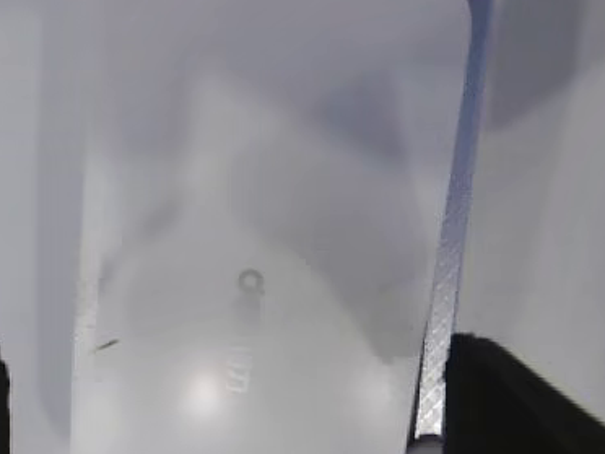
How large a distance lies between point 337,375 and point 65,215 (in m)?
0.07

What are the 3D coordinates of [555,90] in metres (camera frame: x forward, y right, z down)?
(0.170, 0.052, -0.028)

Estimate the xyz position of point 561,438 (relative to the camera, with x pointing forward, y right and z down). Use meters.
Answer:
(0.090, 0.028, 0.023)

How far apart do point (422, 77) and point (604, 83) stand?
0.06 m

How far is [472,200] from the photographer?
0.17 metres

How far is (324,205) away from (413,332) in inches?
1.07

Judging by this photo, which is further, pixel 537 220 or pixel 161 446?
pixel 537 220

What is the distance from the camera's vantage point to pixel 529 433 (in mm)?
94

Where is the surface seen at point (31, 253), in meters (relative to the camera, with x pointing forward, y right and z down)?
(0.175, -0.061, 0.006)

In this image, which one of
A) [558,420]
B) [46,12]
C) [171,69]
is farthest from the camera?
[46,12]

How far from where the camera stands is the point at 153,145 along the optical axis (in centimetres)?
12.9

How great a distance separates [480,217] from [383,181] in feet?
0.17

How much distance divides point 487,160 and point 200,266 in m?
0.07

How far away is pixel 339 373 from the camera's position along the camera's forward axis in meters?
0.14

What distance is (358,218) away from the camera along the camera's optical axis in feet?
0.43

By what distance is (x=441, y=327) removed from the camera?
0.18 metres

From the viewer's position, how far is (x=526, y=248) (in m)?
0.18

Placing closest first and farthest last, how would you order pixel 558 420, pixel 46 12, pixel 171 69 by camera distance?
1. pixel 558 420
2. pixel 171 69
3. pixel 46 12

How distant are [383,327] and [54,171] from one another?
81 millimetres

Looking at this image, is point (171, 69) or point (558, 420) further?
point (171, 69)

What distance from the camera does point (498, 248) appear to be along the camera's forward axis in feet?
0.58

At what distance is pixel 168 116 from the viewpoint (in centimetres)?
12.8

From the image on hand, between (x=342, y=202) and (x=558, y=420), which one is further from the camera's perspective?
(x=342, y=202)
